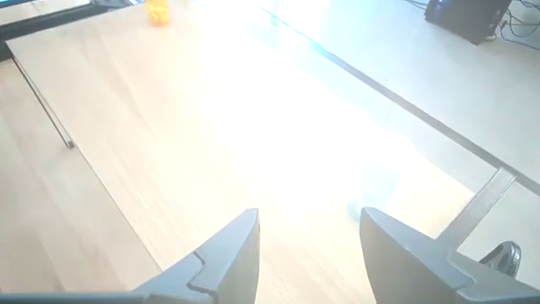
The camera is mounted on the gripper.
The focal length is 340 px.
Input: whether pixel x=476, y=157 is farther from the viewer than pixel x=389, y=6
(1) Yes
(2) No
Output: (2)
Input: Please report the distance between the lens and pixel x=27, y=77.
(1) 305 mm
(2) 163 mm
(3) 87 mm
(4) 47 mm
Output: (1)
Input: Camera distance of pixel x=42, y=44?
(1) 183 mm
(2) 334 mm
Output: (2)
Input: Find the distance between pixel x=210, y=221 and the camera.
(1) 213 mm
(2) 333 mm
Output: (1)
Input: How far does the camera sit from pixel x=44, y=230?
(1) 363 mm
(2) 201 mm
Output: (1)
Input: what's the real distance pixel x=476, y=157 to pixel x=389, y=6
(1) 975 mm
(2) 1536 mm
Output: (2)
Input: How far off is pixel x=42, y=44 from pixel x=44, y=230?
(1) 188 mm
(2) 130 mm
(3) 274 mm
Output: (1)
